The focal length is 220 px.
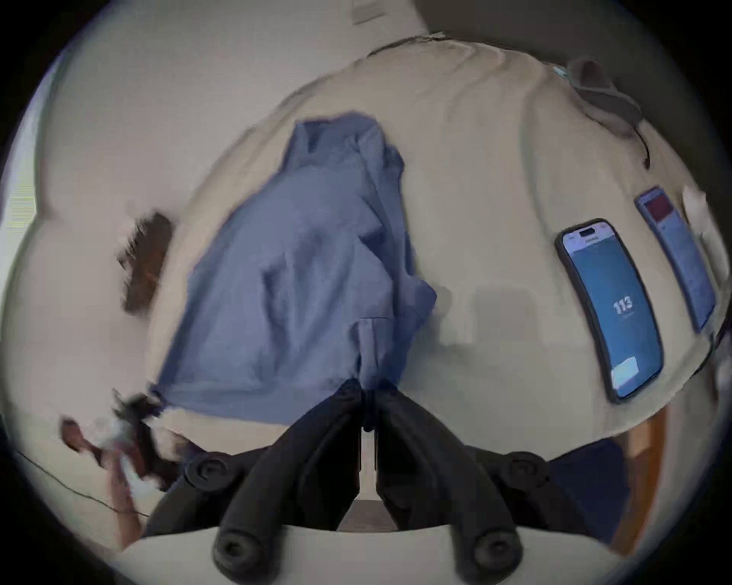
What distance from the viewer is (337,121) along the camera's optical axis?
1.178ft

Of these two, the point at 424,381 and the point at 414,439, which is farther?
the point at 424,381

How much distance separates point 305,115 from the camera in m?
0.530

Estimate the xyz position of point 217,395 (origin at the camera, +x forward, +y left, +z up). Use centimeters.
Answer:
(28.3, 25.1, -17.3)

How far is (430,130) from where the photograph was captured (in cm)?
24.8

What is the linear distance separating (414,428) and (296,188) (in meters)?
0.381

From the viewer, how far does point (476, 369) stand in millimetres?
144

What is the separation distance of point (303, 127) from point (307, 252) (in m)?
0.330

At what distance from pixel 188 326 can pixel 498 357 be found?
0.566m

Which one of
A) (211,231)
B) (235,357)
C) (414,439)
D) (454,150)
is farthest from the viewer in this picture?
(211,231)

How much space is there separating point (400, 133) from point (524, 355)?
1.092 feet

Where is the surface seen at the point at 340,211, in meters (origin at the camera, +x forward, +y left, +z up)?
(0.255, 0.031, 0.100)

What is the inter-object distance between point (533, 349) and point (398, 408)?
0.125 metres

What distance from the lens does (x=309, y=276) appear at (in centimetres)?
25.5

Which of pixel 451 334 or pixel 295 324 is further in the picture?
pixel 295 324

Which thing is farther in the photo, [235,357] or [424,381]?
[235,357]

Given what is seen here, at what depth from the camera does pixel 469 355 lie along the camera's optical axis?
0.491ft

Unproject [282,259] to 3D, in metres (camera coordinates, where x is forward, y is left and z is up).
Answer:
(0.287, 0.117, 0.046)

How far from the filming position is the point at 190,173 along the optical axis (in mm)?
1039

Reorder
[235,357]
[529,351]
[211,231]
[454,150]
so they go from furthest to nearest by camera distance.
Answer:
1. [211,231]
2. [235,357]
3. [454,150]
4. [529,351]

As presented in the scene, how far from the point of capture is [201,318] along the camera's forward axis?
370 mm

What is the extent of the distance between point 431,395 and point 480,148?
275 millimetres

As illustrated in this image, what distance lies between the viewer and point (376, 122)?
31.4 centimetres
